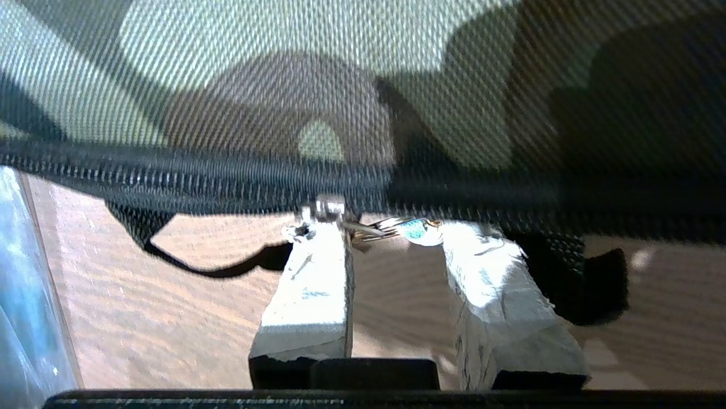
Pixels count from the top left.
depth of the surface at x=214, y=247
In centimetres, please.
approx. 31.6 cm
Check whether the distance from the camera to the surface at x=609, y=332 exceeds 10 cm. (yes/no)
yes
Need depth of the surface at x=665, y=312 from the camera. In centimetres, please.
approx. 21.3 cm
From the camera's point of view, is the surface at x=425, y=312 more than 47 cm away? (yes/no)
no
